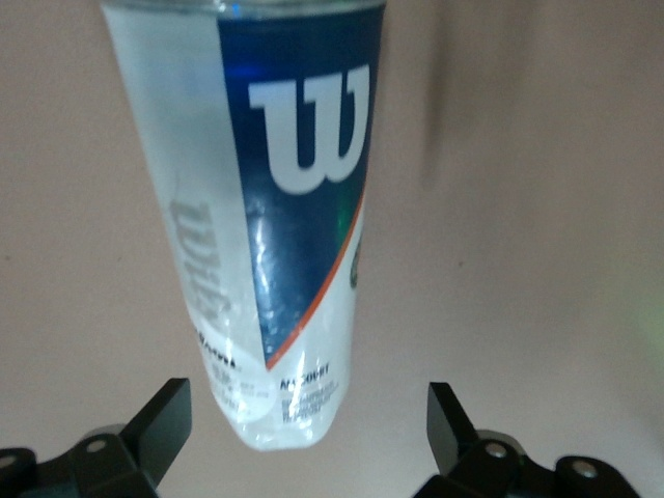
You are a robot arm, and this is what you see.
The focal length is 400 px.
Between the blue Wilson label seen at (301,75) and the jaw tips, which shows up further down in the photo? In the photo, the jaw tips appear further down.
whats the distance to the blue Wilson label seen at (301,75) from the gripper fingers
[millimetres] That's about 126mm.
